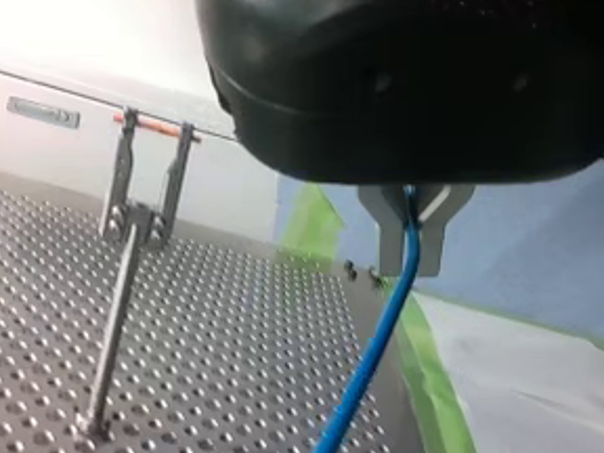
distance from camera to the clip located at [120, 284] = 32.6 cm
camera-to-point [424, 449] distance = 41.0 cm
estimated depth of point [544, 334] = 72.7 cm
